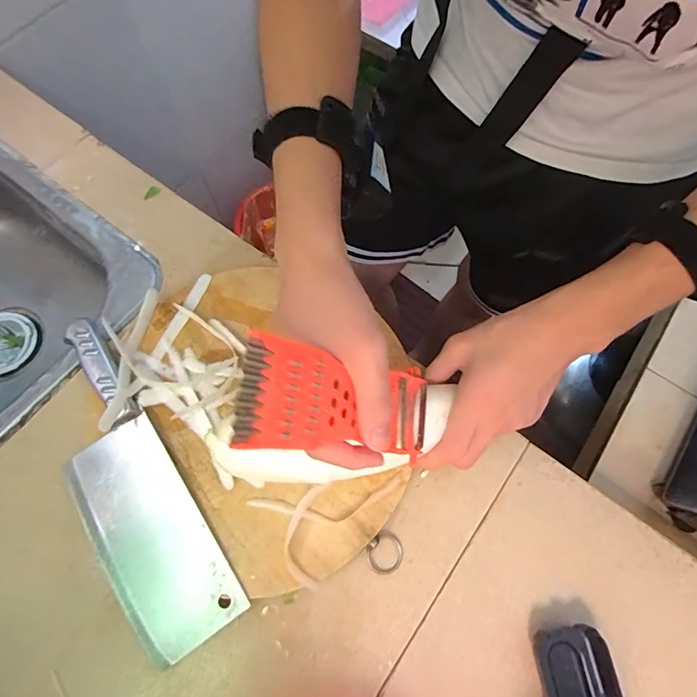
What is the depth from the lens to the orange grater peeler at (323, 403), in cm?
25.9
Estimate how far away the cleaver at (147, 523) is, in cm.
35.0
